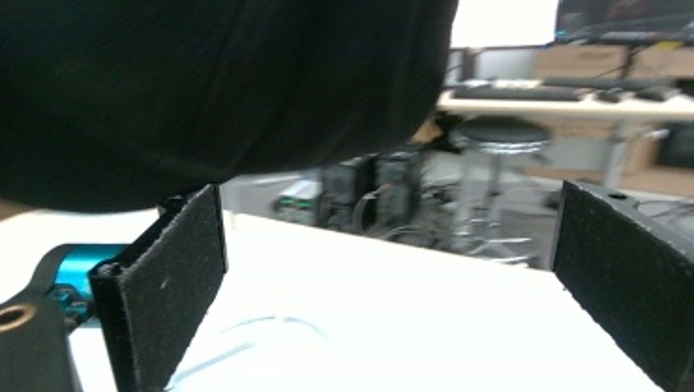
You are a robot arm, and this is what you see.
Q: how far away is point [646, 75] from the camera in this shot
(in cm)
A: 201 centimeters.
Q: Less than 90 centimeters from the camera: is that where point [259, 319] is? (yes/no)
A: Yes.
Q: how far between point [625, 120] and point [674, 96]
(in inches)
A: 10 inches.
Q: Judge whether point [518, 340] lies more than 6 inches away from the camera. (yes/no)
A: Yes.
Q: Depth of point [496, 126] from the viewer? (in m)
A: 1.37 meters.
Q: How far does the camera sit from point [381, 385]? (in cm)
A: 33 centimeters.
